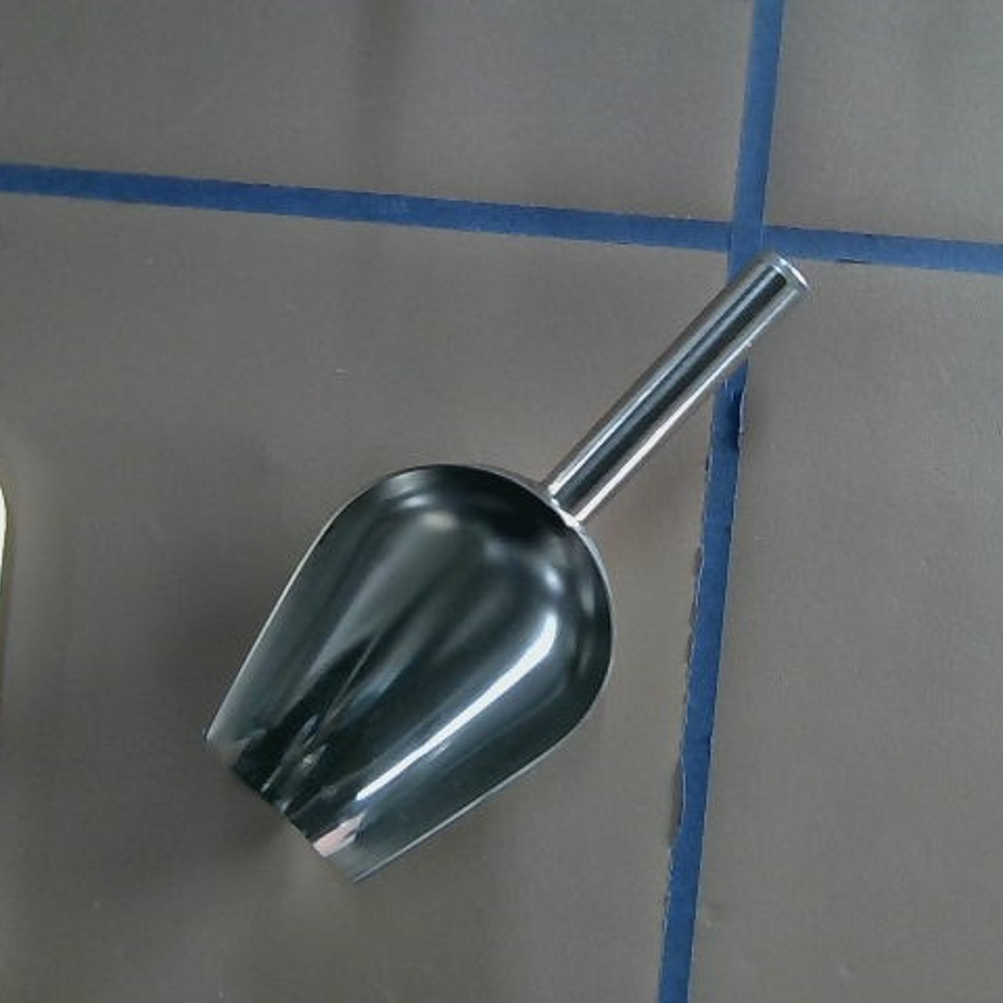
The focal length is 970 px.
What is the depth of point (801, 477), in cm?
32.5
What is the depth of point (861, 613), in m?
0.324
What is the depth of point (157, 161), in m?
0.333
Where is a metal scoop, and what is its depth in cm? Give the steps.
Location: (431, 652)
Endpoints: (272, 803), (799, 276)
Size in pixels = √((799 - 272)² + (803 - 276)²) = 745 px
Physical size ≈ 23.5 cm
Depth = focal length × physical size / size in pixels = 970 × 23.5 / 745 = 30.6 cm
